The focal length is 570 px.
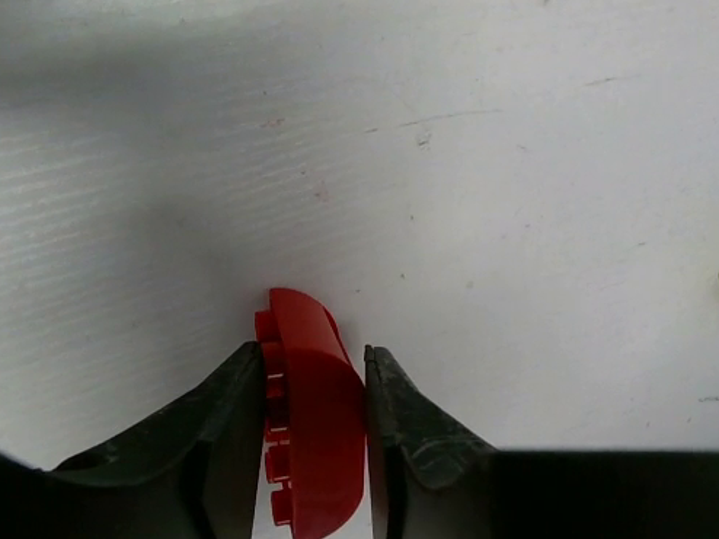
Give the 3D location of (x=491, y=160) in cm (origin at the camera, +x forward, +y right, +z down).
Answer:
(16.4, 3.7, -3.0)

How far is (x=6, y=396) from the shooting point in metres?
0.139

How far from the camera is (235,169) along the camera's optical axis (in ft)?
0.456

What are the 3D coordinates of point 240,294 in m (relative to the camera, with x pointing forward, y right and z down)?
(0.152, -0.032, 0.007)

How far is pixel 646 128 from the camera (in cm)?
18.0

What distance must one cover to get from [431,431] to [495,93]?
0.104m

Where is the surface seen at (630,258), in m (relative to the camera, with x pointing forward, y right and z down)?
(0.199, 0.093, -0.004)

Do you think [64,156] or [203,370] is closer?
[64,156]

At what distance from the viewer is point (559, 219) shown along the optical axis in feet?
0.594

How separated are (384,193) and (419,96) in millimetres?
26

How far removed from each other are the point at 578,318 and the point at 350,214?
97 millimetres

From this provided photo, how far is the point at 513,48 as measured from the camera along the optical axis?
0.504ft

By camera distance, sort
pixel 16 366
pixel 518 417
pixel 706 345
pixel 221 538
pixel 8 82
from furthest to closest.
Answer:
pixel 706 345
pixel 518 417
pixel 16 366
pixel 8 82
pixel 221 538

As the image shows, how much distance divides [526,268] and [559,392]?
58mm

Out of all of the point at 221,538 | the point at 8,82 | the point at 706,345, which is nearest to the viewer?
the point at 221,538

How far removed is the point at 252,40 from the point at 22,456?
0.402 feet

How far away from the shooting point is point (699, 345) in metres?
0.232

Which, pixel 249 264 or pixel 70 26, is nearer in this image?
pixel 70 26

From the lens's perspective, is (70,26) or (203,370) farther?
(203,370)

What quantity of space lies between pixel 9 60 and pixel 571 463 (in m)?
0.128

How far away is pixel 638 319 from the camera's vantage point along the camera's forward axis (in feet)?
0.698

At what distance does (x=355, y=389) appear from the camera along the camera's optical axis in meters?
0.140

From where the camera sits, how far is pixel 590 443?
232 millimetres
